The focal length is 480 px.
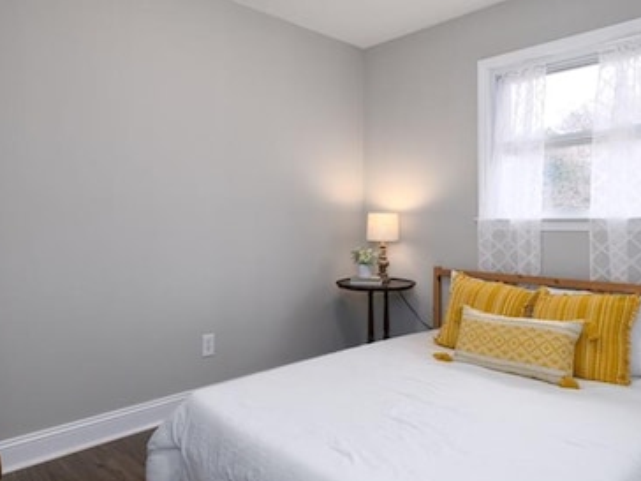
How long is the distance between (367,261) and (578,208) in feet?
4.68

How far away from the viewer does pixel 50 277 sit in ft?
7.78

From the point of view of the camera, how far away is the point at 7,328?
7.37 ft

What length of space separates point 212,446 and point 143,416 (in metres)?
1.13

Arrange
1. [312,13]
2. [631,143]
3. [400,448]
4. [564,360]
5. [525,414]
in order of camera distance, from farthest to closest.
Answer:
[312,13] > [631,143] > [564,360] > [525,414] > [400,448]

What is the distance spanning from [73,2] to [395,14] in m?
2.04

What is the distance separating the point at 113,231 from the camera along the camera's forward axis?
259cm

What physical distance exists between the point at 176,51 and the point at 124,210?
1007mm

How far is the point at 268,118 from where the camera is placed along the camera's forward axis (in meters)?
3.33

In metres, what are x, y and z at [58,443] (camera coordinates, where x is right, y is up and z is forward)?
(-1.34, -1.03, 2.40)

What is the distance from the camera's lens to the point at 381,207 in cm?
391

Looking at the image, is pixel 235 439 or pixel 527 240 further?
pixel 527 240

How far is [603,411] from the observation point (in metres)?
1.90

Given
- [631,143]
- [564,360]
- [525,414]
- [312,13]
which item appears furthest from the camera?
[312,13]

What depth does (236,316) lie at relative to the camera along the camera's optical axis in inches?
126

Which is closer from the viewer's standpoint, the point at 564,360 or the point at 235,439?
the point at 235,439

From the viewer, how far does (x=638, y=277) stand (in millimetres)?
2670

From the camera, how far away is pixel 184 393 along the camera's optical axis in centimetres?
293

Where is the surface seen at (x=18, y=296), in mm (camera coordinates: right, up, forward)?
(-1481, -275, 2275)

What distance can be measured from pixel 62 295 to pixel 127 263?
37 cm

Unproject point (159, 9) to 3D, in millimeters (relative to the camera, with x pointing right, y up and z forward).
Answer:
(-945, 1343, 2735)

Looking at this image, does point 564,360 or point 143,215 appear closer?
point 564,360

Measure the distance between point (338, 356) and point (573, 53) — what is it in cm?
221
